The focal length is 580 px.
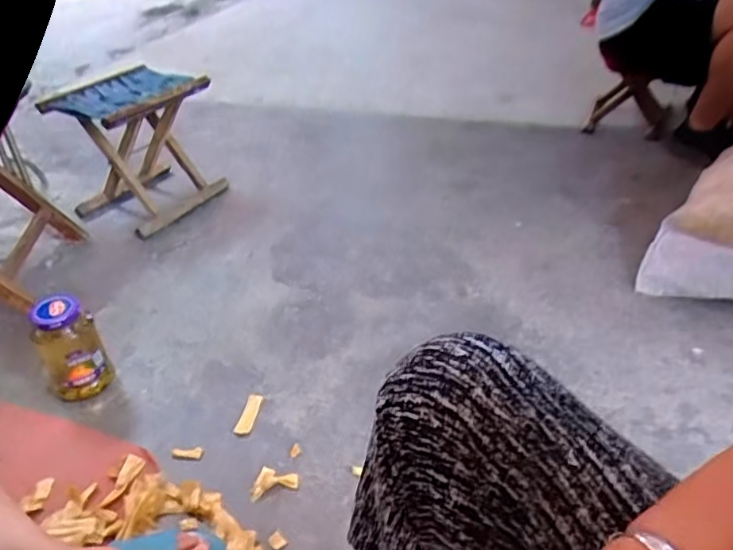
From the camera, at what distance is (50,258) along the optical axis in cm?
136.8

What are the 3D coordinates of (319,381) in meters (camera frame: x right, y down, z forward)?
(-0.083, 0.187, 1.012)

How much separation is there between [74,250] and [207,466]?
0.769m

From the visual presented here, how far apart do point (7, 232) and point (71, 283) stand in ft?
1.045

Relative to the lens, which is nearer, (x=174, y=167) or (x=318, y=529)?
(x=318, y=529)

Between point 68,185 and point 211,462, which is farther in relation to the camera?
point 68,185

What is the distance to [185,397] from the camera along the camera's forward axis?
3.262 feet

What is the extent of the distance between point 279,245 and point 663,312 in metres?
0.848

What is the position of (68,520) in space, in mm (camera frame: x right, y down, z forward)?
(-411, 338, 794)

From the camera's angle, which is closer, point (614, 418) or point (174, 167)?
point (614, 418)

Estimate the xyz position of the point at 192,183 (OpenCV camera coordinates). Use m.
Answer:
(-0.478, -0.253, 1.583)

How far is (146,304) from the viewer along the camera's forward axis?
1194mm

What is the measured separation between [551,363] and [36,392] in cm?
92.7

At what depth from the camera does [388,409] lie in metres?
0.376

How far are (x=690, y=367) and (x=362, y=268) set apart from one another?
2.199ft

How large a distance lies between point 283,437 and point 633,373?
2.083 feet

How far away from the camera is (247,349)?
3.564ft

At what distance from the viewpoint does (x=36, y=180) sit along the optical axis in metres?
1.700

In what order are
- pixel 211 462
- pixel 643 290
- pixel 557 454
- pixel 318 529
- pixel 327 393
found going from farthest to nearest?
pixel 643 290
pixel 327 393
pixel 211 462
pixel 318 529
pixel 557 454

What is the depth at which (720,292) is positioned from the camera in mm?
1187

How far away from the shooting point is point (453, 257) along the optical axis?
4.433ft

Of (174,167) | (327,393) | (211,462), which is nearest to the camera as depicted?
(211,462)

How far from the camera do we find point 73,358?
0.939 meters
